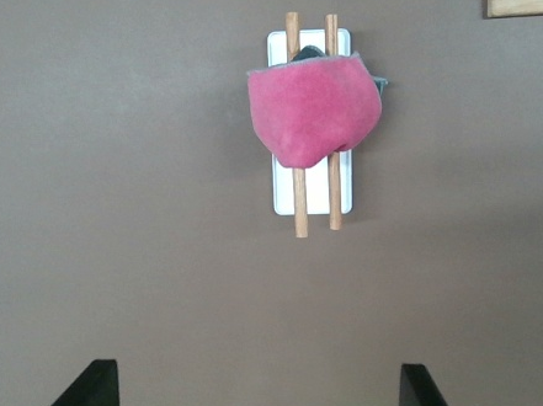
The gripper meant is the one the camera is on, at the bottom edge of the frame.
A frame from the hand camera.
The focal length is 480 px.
Q1. How far would the fingers have to move in a straight line to touch the crimson-magenta cloth at pixel (315, 106) in centimeters? Answer in JSON.
A1. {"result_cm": 37.4}

